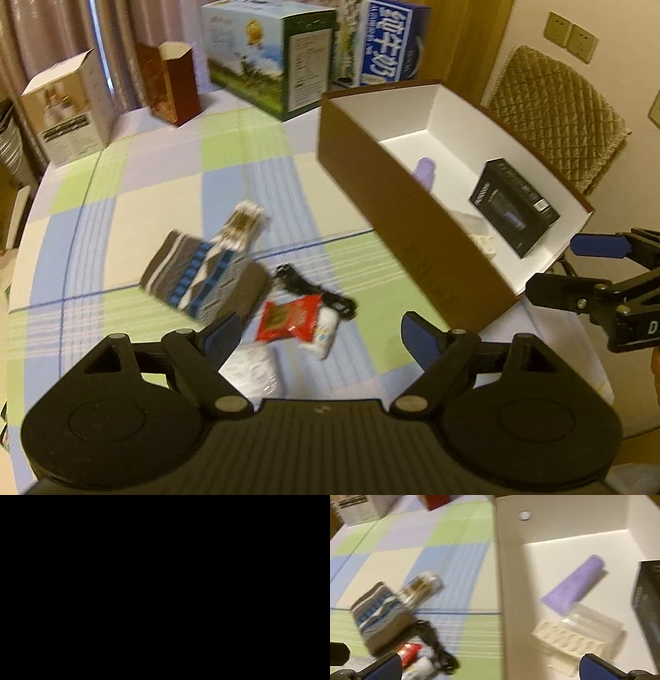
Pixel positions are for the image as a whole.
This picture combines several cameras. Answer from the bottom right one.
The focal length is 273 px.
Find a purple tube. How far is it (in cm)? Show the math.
Pixel: (575, 586)
Opposite edges: (567, 576), (586, 595)
Apparent size = sqrt((586 - 567)**2 + (595 - 576)**2) = 27 px
Actual size ~ 3.8 cm
Depth = focal length * actual size / apparent size = 273 * 3.8 / 27 = 38.4 cm
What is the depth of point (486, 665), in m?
0.345
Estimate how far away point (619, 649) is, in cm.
31.5
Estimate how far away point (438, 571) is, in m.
0.500
